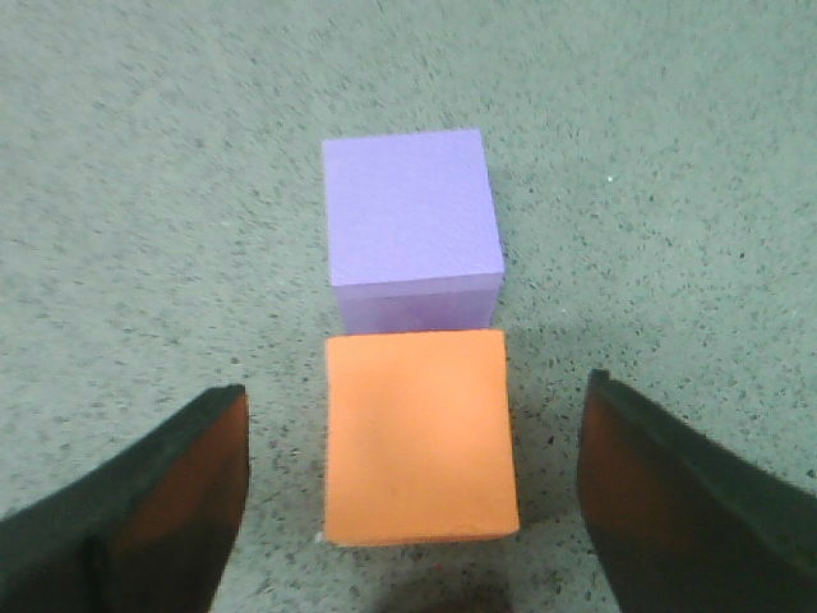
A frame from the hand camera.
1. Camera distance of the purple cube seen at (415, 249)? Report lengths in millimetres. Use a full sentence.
The distance from the camera to the purple cube seen at (415, 249) is 219 millimetres.
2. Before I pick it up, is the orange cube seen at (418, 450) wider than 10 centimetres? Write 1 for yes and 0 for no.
0
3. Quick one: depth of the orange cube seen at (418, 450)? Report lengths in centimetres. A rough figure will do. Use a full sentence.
In camera coordinates, the orange cube seen at (418, 450) has a depth of 19 centimetres.
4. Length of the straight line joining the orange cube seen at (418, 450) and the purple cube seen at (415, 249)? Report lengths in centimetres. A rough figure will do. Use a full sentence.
The distance separating the orange cube seen at (418, 450) and the purple cube seen at (415, 249) is roughly 7 centimetres.
